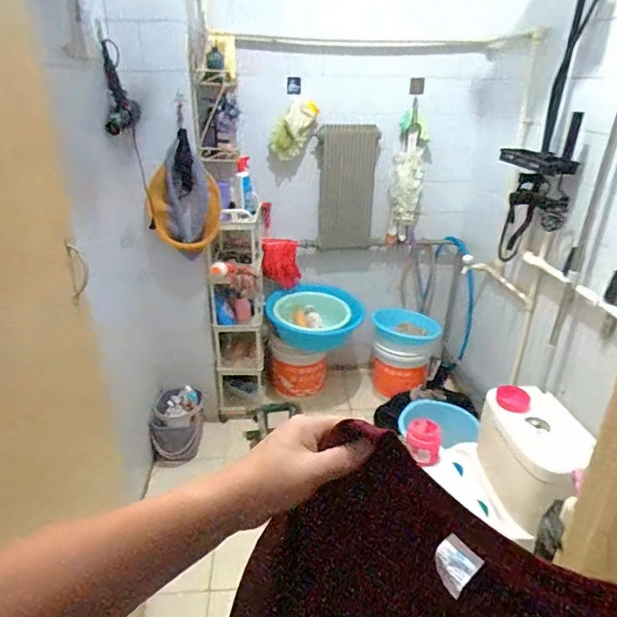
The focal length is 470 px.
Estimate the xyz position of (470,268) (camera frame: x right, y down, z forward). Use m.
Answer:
(0.713, -0.176, 2.064)

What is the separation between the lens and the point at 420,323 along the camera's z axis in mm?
2278

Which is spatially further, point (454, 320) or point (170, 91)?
point (454, 320)

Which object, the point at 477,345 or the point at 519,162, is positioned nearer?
the point at 519,162

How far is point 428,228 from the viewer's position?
2.28 meters

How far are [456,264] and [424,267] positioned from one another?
15.5 cm

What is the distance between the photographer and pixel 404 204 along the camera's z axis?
2132 millimetres

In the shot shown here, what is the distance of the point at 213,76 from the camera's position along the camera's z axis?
163.2 cm

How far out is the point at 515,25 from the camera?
6.631ft

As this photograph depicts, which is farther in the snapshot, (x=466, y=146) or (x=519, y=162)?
(x=466, y=146)

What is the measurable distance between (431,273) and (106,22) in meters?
1.70

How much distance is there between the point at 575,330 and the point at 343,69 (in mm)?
1382

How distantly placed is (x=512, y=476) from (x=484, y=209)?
4.543 feet

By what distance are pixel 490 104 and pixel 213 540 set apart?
7.290ft

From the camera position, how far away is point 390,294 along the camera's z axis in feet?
8.01

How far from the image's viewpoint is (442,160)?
2.15 meters

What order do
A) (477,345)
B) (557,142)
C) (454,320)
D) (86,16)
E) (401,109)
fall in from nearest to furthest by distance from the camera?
(86,16)
(557,142)
(401,109)
(477,345)
(454,320)

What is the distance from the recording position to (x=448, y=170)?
7.121 ft

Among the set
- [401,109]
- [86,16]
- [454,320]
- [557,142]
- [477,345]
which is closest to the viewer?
[86,16]

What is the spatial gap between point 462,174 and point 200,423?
1.65 metres

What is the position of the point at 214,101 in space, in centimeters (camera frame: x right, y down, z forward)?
(-33.7, -74.3, 167.7)

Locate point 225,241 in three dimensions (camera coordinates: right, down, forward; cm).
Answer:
(-34.0, -27.5, 191.5)

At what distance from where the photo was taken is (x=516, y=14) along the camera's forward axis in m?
2.00
